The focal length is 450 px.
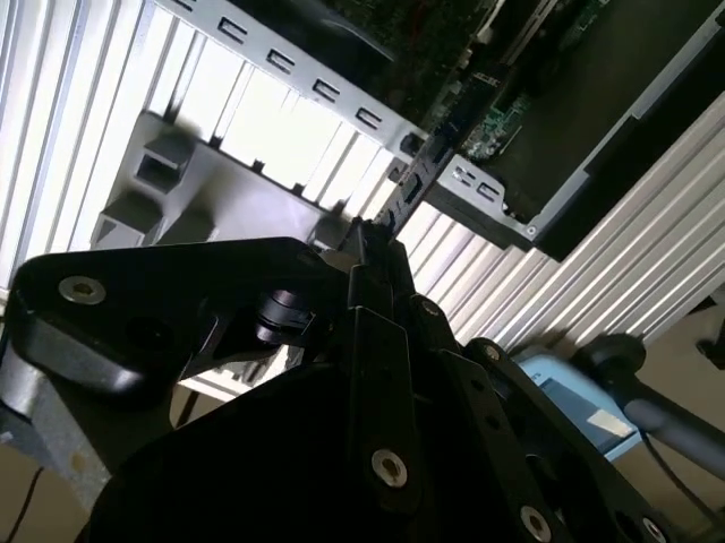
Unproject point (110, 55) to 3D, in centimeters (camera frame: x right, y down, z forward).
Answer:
(-19.1, -16.3, 33.7)

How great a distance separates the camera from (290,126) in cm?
36.7

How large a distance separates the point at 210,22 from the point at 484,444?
0.188 m

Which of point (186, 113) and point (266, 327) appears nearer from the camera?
point (266, 327)

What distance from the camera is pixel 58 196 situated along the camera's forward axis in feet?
1.287

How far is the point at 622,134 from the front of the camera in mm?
214

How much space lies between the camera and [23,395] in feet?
0.221

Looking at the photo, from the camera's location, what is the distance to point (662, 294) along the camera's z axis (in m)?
0.460

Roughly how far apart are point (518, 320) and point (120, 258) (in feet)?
1.453

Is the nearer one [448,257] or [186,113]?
[186,113]

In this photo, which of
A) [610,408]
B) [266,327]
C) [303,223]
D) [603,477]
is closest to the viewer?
[603,477]

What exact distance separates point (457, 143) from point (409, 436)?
0.101 metres

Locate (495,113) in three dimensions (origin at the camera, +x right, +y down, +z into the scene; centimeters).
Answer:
(10.6, -12.4, 35.1)

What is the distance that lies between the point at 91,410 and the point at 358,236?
101 mm

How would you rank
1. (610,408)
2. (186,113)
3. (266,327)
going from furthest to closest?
1. (610,408)
2. (186,113)
3. (266,327)

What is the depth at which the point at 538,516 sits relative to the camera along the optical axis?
0.210 feet

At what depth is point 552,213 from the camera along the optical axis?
23.4 centimetres

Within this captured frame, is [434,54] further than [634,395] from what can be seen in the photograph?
No

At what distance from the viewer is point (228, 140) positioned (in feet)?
1.219

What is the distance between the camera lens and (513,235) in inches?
9.79

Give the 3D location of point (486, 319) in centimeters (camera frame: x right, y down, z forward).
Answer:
(13.1, 5.1, 46.7)

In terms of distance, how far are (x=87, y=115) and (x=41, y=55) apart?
49 mm

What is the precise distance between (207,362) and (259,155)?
1.029 ft
